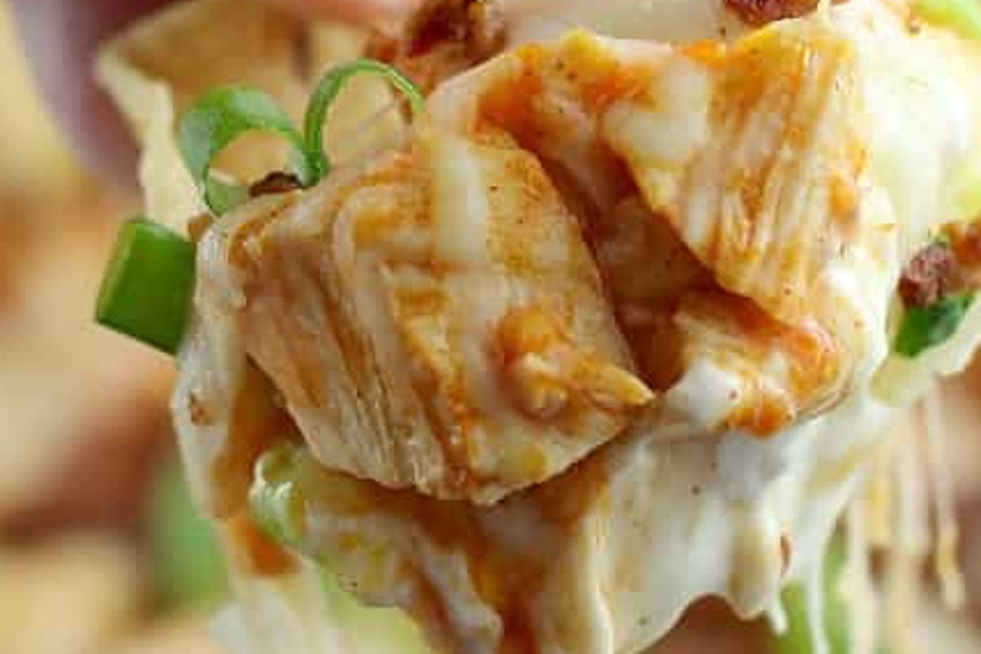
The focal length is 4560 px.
Q1. Tell me the distance between the chicken chunk near <436, 321> and point <224, 54>.
(A) 31 mm (B) 16 mm (C) 59 mm
A1. C

Q2. Camera-wise, the chicken chunk near <436, 321> or point <272, 590>, which is closer?
(A) the chicken chunk near <436, 321> (B) point <272, 590>
A2. A

Q3. Is it the case that the tortilla chip near <272, 49> lies farther from the camera than point <616, 530>?
(A) No (B) Yes
A3. B

Q4. What distance is point <291, 242> from the camera at?
(A) 237 mm (B) 135 mm
A4. A

Q5. What depth would a depth sensor at the camera report for point <224, 54>?
(A) 134 mm (B) 288 mm
A5. B

Q6. I want to know how far the tortilla chip near <272, 49> is from point <272, 590>.
(A) 39 mm (B) 62 mm
A6. A

Q7. How far is point <291, 242> away from point <616, 530>?
(A) 23 mm (B) 35 mm
A7. A

